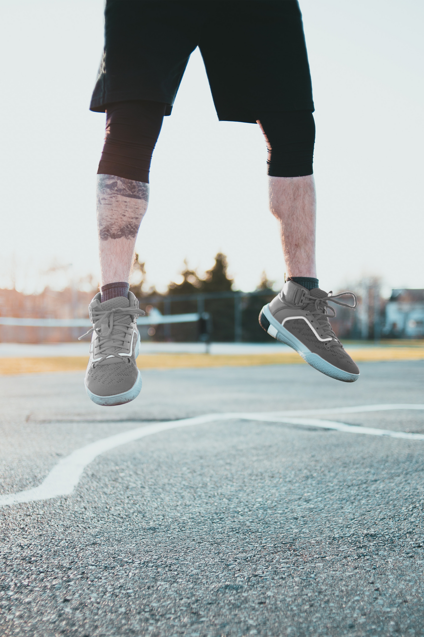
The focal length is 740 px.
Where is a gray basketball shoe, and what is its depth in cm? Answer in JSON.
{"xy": [113, 350], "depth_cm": 153.5}
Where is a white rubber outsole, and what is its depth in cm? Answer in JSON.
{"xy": [304, 351], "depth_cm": 167.0}
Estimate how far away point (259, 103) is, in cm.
164.0
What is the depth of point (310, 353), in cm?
165.6
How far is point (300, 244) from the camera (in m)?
1.690
